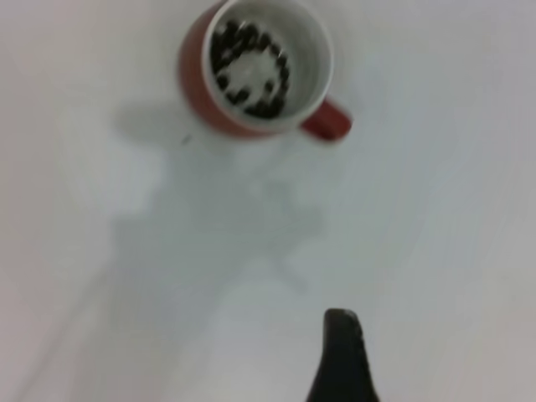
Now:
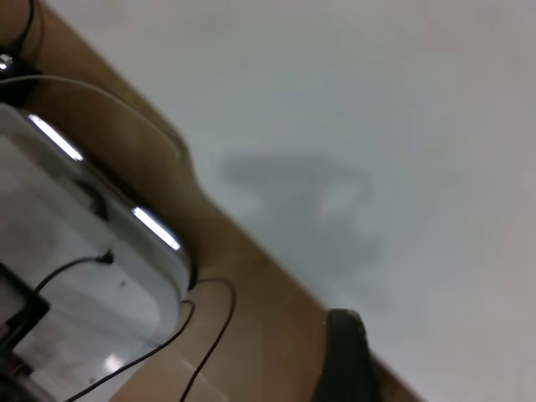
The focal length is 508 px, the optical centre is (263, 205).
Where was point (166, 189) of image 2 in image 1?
out of view
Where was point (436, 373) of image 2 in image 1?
out of view
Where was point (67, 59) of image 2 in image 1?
out of view
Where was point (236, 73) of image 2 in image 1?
[37, 319]
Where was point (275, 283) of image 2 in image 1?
out of view
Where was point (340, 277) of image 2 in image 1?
out of view
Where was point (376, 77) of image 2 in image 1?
[201, 359]
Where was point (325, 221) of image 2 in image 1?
out of view
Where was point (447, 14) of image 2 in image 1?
[293, 314]
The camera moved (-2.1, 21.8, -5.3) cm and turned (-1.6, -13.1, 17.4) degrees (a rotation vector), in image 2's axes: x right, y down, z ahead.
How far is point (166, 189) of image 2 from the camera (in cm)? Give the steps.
Match in image 1: out of view, so can't triangulate
Estimated depth: about 45.3 cm
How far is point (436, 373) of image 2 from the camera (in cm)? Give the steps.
Match in image 1: out of view, so can't triangulate
Estimated depth: about 49.2 cm
